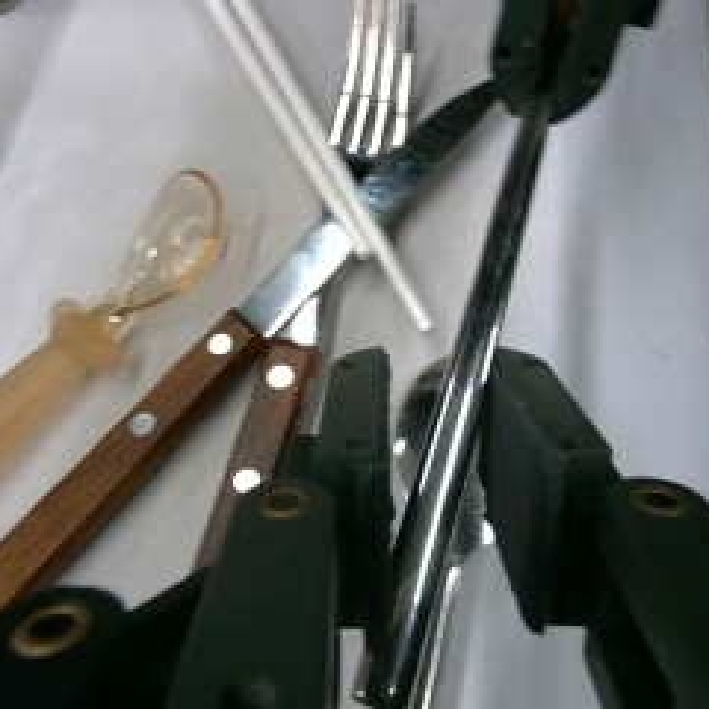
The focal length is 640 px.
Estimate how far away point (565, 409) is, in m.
0.09
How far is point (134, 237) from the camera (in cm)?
18.9
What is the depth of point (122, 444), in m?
0.16
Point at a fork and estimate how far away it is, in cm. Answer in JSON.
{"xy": [370, 113], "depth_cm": 19.5}
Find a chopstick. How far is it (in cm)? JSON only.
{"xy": [299, 137], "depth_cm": 19.2}
